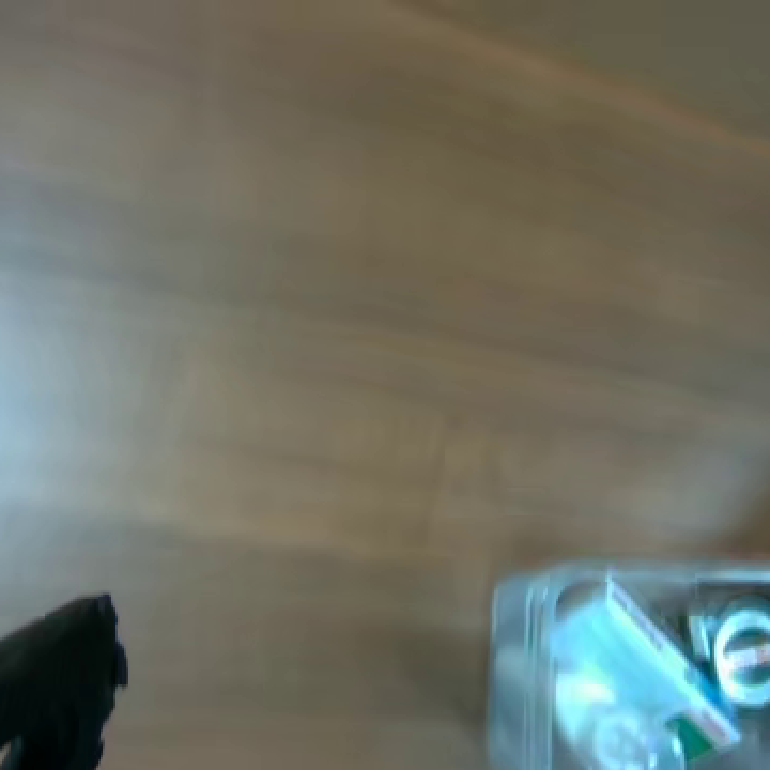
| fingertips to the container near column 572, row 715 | 14.6 inches. |
